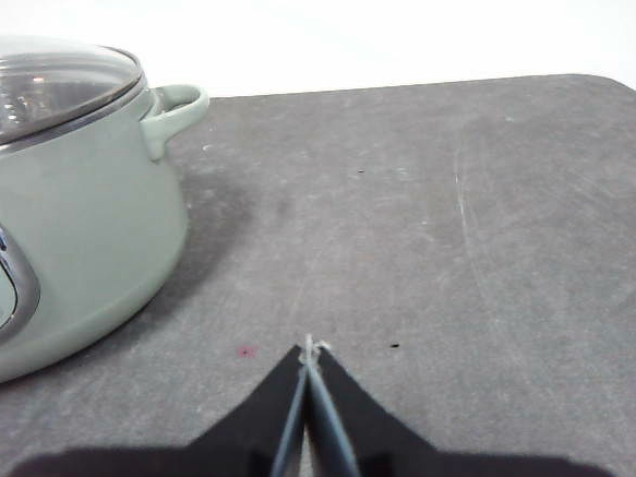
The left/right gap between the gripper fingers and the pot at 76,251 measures 0.120 metres to the left.
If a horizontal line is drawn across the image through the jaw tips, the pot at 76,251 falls above it.
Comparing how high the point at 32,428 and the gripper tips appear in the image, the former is lower.
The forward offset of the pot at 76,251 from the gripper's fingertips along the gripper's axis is 0.122 metres.
